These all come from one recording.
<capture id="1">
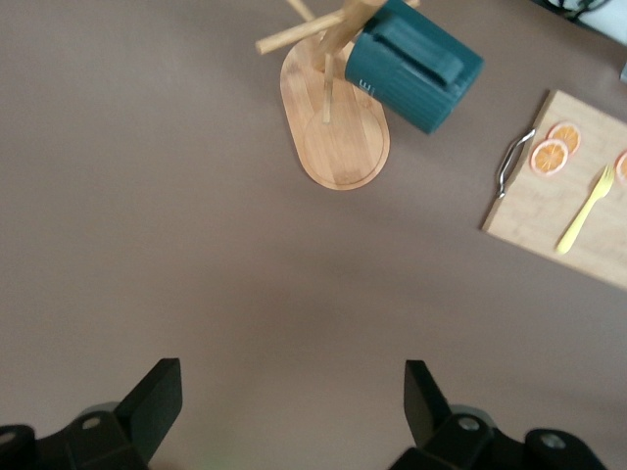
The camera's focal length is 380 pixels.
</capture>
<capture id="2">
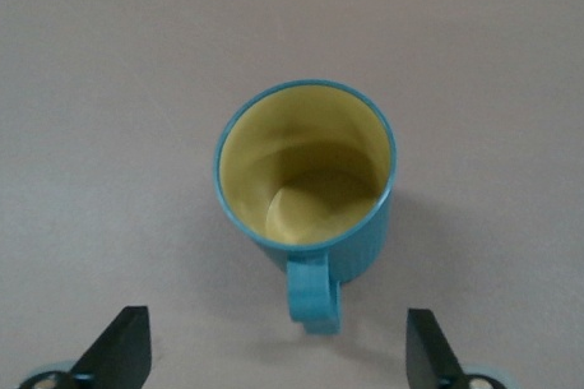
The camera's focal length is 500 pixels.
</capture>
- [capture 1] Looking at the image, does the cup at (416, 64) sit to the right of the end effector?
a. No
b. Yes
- b
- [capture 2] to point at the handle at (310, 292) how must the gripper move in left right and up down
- Right: 0.4 in, up: 0.0 in.
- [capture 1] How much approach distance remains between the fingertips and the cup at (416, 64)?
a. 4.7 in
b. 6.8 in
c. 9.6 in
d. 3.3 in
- b
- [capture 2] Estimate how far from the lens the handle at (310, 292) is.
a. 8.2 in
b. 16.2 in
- a
